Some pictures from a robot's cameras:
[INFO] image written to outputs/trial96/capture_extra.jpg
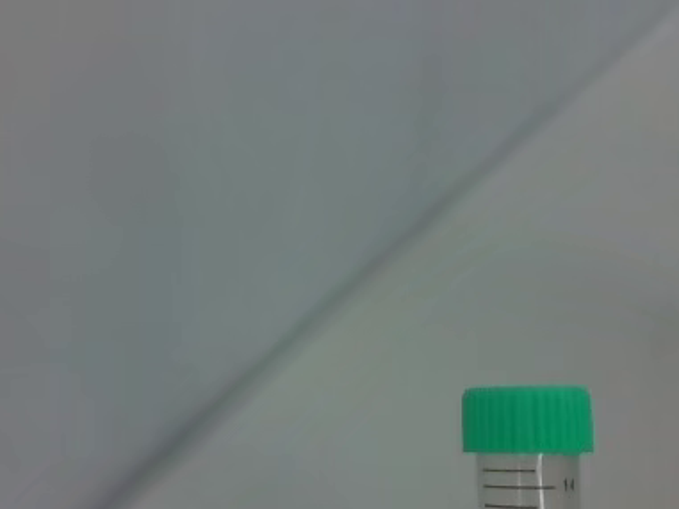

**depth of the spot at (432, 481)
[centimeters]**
49.5 cm

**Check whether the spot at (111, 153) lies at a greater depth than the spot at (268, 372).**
nope

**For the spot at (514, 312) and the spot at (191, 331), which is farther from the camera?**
the spot at (514, 312)

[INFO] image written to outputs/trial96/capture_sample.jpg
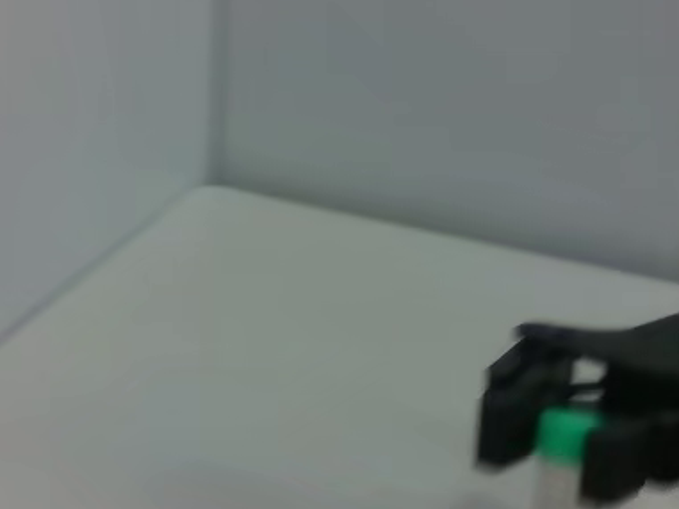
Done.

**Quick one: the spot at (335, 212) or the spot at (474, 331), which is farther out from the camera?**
the spot at (335, 212)

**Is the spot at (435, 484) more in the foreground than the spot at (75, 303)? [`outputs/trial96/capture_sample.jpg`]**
yep

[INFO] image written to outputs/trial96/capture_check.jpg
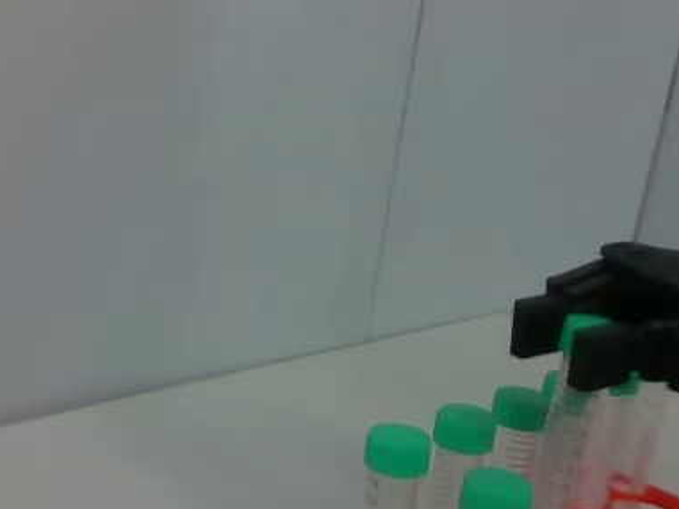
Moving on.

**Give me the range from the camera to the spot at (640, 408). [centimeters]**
46.5 cm

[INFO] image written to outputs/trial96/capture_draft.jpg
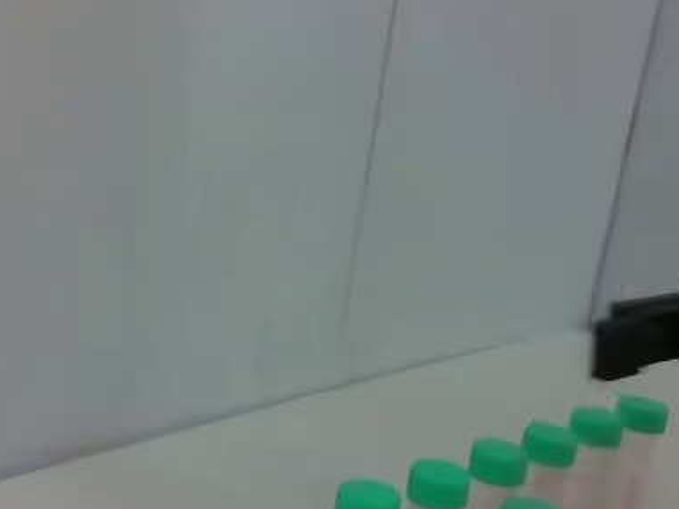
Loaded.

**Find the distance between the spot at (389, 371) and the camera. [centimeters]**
83.8 cm

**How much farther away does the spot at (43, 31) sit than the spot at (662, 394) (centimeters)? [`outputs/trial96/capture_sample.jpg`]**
25.7 cm

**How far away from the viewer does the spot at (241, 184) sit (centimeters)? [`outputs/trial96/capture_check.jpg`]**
66.5 cm

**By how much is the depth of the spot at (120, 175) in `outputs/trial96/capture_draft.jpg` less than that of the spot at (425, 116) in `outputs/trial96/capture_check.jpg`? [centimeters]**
18.8 cm

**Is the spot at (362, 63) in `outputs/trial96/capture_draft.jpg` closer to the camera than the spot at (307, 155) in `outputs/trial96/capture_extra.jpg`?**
nope

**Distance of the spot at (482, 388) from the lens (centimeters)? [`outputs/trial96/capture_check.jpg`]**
75.0 cm

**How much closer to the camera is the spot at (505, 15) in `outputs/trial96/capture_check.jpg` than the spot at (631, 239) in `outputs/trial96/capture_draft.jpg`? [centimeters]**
22.5 cm

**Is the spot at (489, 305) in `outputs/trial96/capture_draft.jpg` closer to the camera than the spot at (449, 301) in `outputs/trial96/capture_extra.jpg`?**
nope

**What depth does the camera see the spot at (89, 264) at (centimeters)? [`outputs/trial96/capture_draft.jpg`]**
58.7 cm

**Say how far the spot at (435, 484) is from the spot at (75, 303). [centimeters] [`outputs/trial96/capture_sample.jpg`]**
27.5 cm

